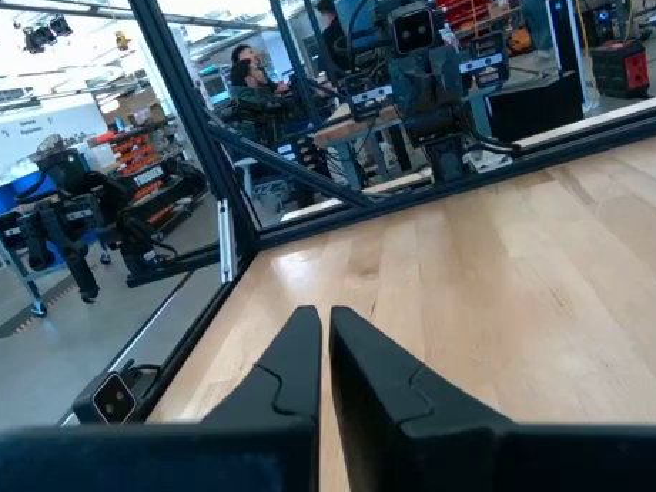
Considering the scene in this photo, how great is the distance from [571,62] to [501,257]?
3.151 metres

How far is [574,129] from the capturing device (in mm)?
770

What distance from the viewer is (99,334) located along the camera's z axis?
9.834 ft

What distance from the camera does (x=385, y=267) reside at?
0.574 meters

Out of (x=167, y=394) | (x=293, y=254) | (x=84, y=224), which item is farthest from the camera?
(x=84, y=224)

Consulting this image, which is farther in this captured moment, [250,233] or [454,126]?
[250,233]

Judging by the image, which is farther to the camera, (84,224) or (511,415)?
(84,224)

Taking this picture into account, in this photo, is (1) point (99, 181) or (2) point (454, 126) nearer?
(2) point (454, 126)

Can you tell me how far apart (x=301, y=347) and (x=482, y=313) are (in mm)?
371

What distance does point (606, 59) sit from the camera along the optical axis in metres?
3.657

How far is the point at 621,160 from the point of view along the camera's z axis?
62.4cm

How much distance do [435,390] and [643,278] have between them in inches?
15.74

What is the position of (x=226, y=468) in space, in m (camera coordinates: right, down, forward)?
(-0.008, 0.017, 0.035)

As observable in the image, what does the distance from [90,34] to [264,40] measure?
89.73 inches

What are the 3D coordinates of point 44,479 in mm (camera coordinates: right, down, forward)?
(-23, 19, 34)

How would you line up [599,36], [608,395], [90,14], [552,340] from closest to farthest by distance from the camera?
1. [608,395]
2. [552,340]
3. [599,36]
4. [90,14]

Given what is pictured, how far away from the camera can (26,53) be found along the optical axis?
4789 mm

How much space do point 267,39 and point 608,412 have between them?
4713mm

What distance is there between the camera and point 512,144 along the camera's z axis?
2.466 ft

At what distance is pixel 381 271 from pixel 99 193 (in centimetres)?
61.2

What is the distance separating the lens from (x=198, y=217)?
978mm

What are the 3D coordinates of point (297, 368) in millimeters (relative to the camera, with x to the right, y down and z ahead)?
(-5, 19, 71)

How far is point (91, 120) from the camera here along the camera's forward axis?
16.883 feet
